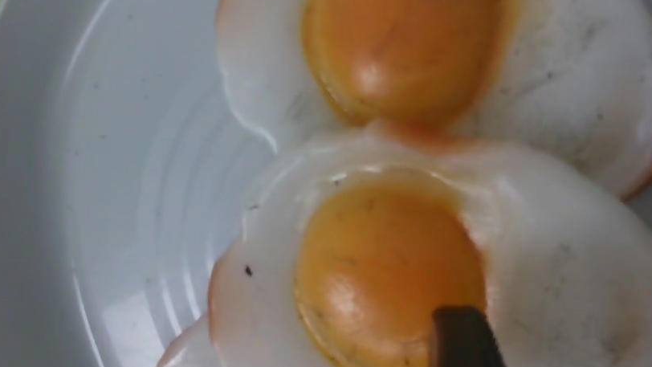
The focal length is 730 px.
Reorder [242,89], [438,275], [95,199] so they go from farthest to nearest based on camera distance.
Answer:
[95,199] > [242,89] > [438,275]

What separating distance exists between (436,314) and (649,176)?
49 millimetres

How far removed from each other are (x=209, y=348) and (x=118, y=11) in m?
0.080

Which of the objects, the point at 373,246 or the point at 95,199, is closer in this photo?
the point at 373,246

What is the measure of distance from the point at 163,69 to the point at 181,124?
0.043ft

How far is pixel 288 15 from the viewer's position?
0.146 m

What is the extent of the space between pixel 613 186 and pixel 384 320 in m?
0.046

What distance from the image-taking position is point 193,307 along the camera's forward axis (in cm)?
17.3

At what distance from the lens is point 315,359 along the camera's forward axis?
0.142 m

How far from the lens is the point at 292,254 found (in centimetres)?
14.4

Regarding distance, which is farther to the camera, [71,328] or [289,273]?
[71,328]

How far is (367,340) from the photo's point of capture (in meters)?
0.132

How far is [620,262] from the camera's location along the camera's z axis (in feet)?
0.399

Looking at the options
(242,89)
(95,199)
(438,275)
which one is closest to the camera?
(438,275)

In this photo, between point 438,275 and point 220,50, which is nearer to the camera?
point 438,275

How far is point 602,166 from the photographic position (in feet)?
0.423

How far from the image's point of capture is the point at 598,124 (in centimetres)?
12.9

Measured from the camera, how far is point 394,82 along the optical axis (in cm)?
13.5

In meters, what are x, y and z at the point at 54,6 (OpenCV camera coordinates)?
(-0.061, -0.040, 0.163)

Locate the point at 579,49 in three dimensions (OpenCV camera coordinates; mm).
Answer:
(44, -24, 130)

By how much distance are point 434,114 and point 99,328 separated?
0.344 feet

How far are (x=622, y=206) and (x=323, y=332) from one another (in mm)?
58

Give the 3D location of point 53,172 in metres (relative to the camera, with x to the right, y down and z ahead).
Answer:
(-0.068, -0.003, 0.179)
